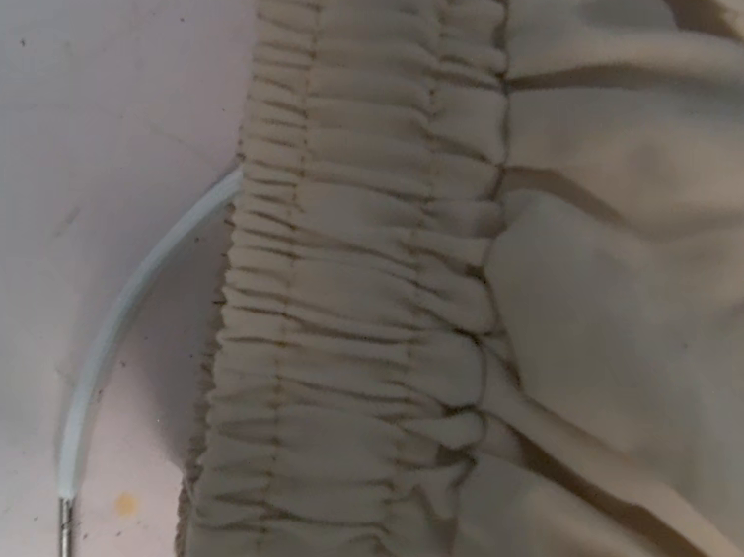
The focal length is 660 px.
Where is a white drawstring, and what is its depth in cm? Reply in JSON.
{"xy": [91, 358], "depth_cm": 13.6}
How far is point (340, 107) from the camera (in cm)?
13.4
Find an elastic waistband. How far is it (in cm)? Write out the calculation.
Pixel: (357, 207)
Opposite edges: (243, 131), (500, 164)
Size in pixels = √((500 - 243)² + (164 - 131)²) = 259 px
Real size ≈ 5.4 cm
Depth = focal length × real size / size in pixels = 660 × 5.4 / 259 = 13.8 cm
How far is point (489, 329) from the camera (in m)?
0.139
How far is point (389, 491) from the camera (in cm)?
13.4
